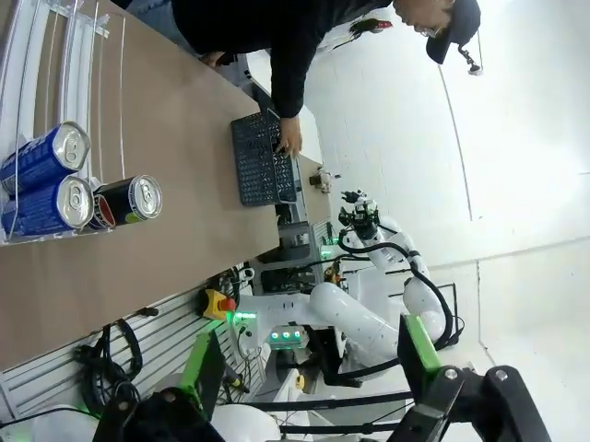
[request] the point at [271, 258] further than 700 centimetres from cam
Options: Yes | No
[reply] No
